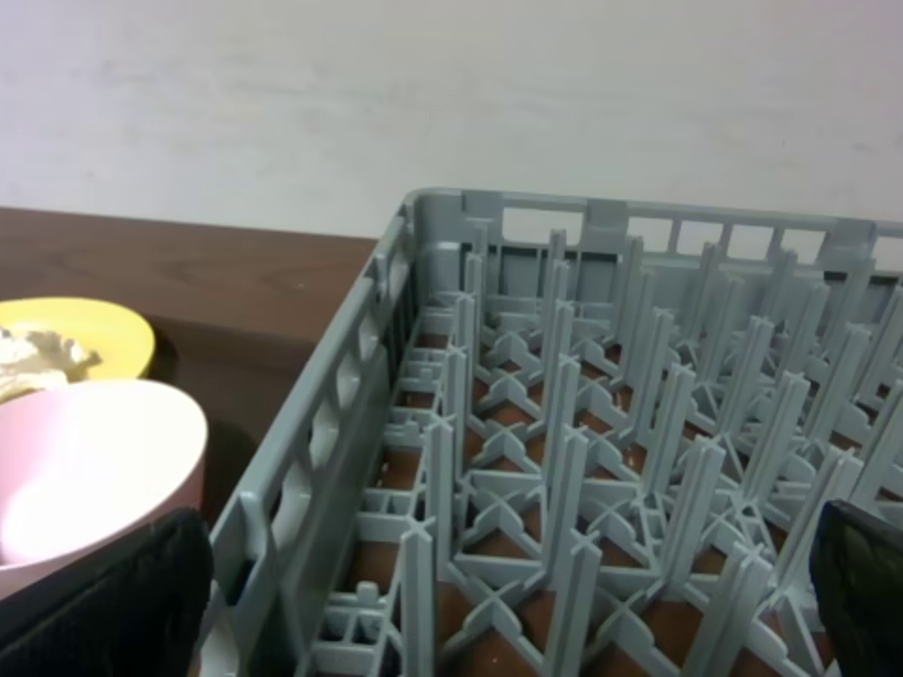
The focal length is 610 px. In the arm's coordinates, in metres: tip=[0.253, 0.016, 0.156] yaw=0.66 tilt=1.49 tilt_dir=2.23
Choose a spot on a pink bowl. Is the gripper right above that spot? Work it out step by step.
Pink bowl: at (72, 467)
Going straight down, the gripper lands: below the image
Offset right in the image ≈ -0.210 m
Offset up in the image ≈ 0.166 m
Image right, in the arm's axes = (cos(yaw), sin(yaw)) = (cos(0.66), sin(0.66)) = (0.790, 0.613)
Image up, in the arm's axes = (-sin(yaw), cos(yaw)) = (-0.613, 0.790)
Move = offset right × image right + offset up × image up = -0.210 × (0.790, 0.613) + 0.166 × (-0.613, 0.790) = (-0.268, 0.002) m
New position = tip + move = (0.253, 0.016) + (-0.268, 0.002) = (-0.015, 0.018) m
Distance to move = √((-0.268)² + 0.002²) = 0.268 m
Lined up (within 0.02 m)? 0.268 ≥ 0.02, so no
